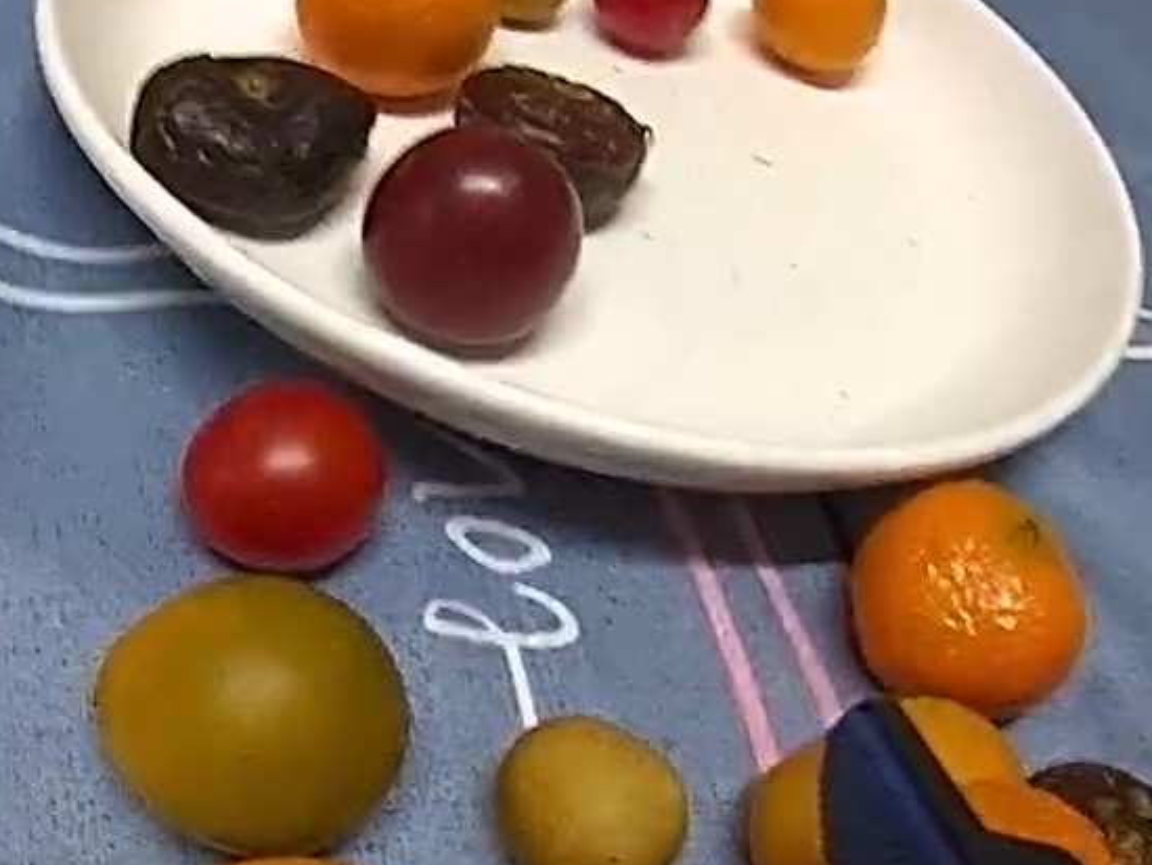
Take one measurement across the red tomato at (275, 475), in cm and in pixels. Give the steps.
Real size ≈ 3.1 cm
Opposite edges: (183, 469), (384, 483)
Size in the image = √((384 - 183)² + (483 - 469)²) = 201 px
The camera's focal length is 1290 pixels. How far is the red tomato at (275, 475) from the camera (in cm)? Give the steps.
Distance from the camera = focal length × real size / size in the image = 1290 × 3.1 / 201 = 19.9 cm
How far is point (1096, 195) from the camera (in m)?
0.28
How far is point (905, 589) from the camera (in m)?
0.20
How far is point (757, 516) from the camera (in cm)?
23.2
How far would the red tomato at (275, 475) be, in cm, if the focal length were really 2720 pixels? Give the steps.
Distance from the camera = focal length × real size / size in the image = 2720 × 3.1 / 201 = 42.0 cm
